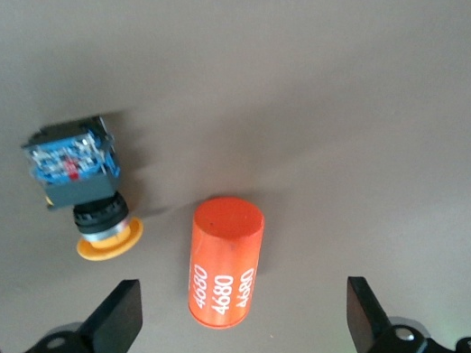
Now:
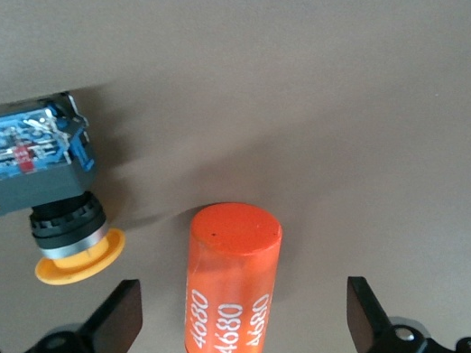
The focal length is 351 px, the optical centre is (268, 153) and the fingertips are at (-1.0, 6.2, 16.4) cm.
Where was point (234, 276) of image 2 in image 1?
[227, 255]
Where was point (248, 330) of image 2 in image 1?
[237, 295]
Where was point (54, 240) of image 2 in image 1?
[92, 228]
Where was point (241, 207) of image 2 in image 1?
[233, 201]
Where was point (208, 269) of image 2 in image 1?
[207, 250]
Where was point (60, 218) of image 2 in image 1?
[96, 212]
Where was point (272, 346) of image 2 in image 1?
[257, 306]
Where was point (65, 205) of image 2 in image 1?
[100, 202]
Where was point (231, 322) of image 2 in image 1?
[224, 289]
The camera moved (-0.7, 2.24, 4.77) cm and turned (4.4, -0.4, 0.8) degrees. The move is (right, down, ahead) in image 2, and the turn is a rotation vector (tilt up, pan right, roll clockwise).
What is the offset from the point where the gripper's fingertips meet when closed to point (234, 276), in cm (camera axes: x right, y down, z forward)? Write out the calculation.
In image 1: (227, 255)
Lens distortion: small
With the camera's turn undone = (227, 255) rotated by (-4.4, 0.4, -0.8) degrees = (230, 285)
Shift in y = 285 − 276 = 9 px, too small to triangulate
Depth by eye ≈ 16.0 cm
Right of the camera = (x − centre x) × depth / focal length = (234 − 268) × 16.0 / 351 = -1.5 cm
Down from the camera = (y − centre y) × depth / focal length = (276 − 153) × 16.0 / 351 = 5.6 cm
From the fingertips = (right, down, depth) − fingertips = (-1.5, 5.6, 16.0) − (-1.0, 6.2, 16.4) = (-0.5, -0.6, -0.4) cm
Between the fingers? yes
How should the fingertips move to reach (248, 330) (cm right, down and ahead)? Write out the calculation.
In image 1: (237, 295)
Lens distortion: small
With the camera's turn undone = (237, 295) rotated by (-4.4, 0.4, -0.8) degrees = (241, 328)
Shift in x = 241 − 248 = -7 px, too small to triangulate
Depth by eye ≈ 17.6 cm
Right of the camera = (x − centre x) × depth / focal length = (248 − 268) × 17.6 / 351 = -1.0 cm
Down from the camera = (y − centre y) × depth / focal length = (330 − 153) × 17.6 / 351 = 8.9 cm
From the fingertips = (right, down, depth) − fingertips = (-1.0, 8.9, 17.6) − (-1.0, 6.2, 16.4) = (0.0, 2.7, 1.2) cm
Between the fingers? no
